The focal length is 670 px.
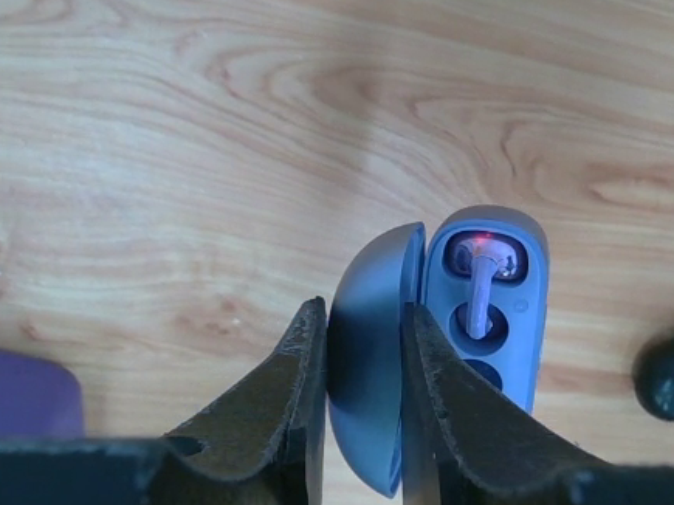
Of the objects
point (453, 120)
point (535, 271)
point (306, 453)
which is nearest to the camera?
point (306, 453)

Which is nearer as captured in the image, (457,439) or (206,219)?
(457,439)

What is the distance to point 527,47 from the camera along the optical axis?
0.824 ft

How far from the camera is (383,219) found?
0.887 feet

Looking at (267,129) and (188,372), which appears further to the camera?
(188,372)

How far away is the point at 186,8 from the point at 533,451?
0.207 m

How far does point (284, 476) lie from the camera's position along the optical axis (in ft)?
0.202

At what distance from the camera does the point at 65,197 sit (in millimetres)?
254

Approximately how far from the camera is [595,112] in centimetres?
26.3

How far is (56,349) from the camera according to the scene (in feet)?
0.903

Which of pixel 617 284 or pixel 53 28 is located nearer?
pixel 53 28

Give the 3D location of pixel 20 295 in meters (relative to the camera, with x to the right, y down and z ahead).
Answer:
(-0.122, 0.016, 0.265)

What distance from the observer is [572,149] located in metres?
0.268

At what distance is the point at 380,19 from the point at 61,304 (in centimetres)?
16.5

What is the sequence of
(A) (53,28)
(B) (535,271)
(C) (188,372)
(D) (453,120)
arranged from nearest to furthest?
(B) (535,271)
(A) (53,28)
(D) (453,120)
(C) (188,372)

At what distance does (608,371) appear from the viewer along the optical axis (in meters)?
0.309

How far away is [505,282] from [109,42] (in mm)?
169

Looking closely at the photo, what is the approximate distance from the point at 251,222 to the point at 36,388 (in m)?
0.104

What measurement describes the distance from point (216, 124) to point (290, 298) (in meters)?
0.076

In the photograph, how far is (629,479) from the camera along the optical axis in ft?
0.109

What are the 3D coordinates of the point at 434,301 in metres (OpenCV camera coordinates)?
(0.021, 0.010, 0.144)

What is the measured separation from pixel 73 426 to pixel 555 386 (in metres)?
0.210

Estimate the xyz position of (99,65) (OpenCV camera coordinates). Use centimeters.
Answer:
(-8.3, -6.6, 23.8)
